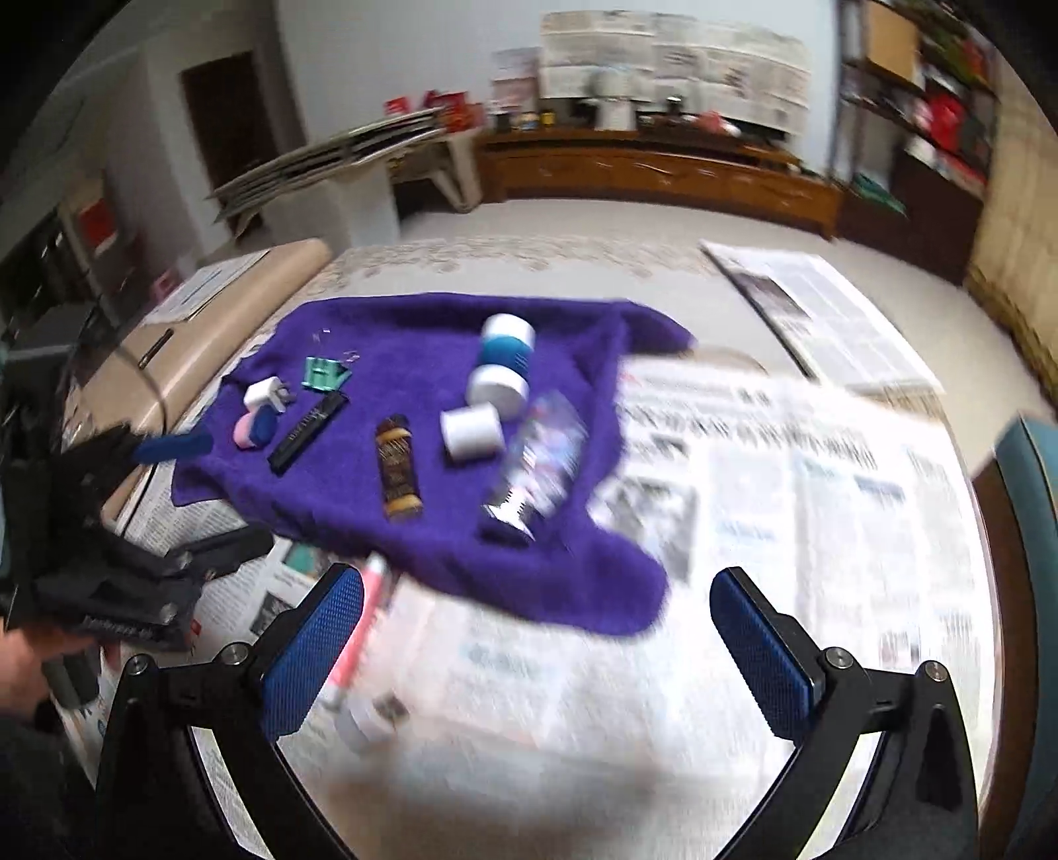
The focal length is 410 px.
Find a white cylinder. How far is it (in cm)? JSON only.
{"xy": [471, 431], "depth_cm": 23.1}
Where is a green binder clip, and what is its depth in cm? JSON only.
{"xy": [325, 374], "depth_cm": 30.6}
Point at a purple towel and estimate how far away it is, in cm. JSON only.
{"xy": [582, 574], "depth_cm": 17.1}
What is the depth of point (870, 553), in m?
0.18
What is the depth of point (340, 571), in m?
0.10
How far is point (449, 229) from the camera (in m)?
1.67
